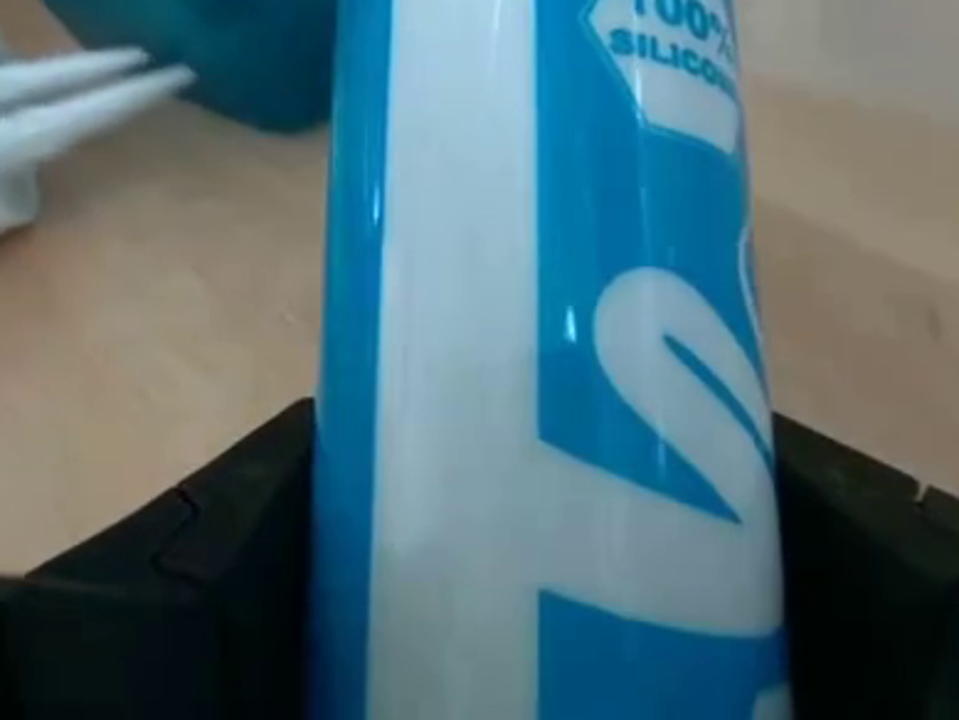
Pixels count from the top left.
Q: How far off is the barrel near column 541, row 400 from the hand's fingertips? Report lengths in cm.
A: 4.1 centimeters
